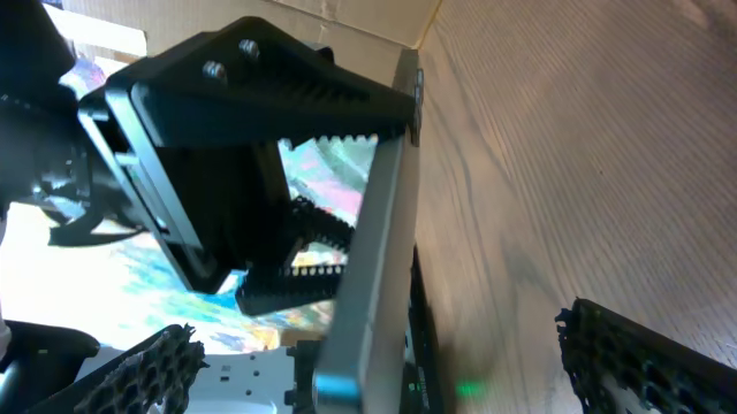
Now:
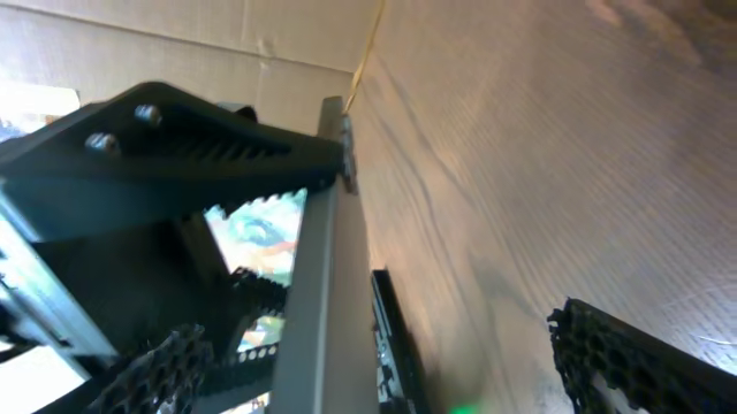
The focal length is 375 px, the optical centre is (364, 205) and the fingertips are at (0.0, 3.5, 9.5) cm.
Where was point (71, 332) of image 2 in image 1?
[171, 223]
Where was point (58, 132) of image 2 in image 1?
[185, 55]
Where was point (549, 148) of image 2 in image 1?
[604, 144]
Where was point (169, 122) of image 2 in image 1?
[265, 57]
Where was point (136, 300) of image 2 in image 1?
[219, 209]
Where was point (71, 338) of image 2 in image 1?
[170, 228]
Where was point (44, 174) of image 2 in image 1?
[172, 90]
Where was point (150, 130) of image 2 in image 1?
[249, 64]
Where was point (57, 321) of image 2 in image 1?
[162, 212]
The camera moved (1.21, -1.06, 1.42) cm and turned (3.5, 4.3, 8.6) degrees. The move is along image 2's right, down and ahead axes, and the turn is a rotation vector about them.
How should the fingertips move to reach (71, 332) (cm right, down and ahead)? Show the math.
Same point in image 1: (171, 223)
Lens distortion: small
Without the rotation = (171, 223) rotated by (-3.5, -4.3, -8.6) degrees = (139, 280)
Shift in x = 139 − 71 = 68 px
Pixels from centre = 139 − 364 = -225 px
Depth = (focal length × move right − pixels from centre × move ahead) / shift = (375 × 1.21 − (-225) × 1.42) / 68 = (453.75 − (-319.5)) / 68 = 773.25 / 68 = 11.4 cm
Right of the camera = (x − centre x) × depth / focal length = (71 − 364) × 11.4 / 375 = -8.9 cm
Down from the camera = (y − centre y) × depth / focal length = (332 − 205) × 11.4 / 375 = 3.9 cm
From the fingertips = (right, down, depth) − fingertips = (-8.9, 3.9, 11.4) − (0.0, 3.5, 9.5) = (-8.9, 0.4, 1.9) cm
Would the fingertips close on that exact spot? no
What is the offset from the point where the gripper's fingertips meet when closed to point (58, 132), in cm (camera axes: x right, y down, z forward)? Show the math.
Same point in image 1: (185, 55)
Lens distortion: small
Without the rotation = (185, 55) rotated by (-3.5, -4.3, -8.6) degrees = (134, 106)
Shift in x = 134 − 58 = 76 px
Pixels from centre = 134 − 364 = -230 px
Depth = (focal length × move right − pixels from centre × move ahead) / shift = (375 × 1.21 − (-230) × 1.42) / 76 = (453.75 − (-326.6)) / 76 = 780.35 / 76 = 10.3 cm
Right of the camera = (x − centre x) × depth / focal length = (58 − 364) × 10.3 / 375 = -8.4 cm
Down from the camera = (y − centre y) × depth / focal length = (132 − 205) × 10.3 / 375 = -2.0 cm
From the fingertips = (right, down, depth) − fingertips = (-8.4, -2.0, 10.3) − (0.0, 3.5, 9.5) = (-8.4, -5.5, 0.8) cm
Would the fingertips close on that exact spot? no
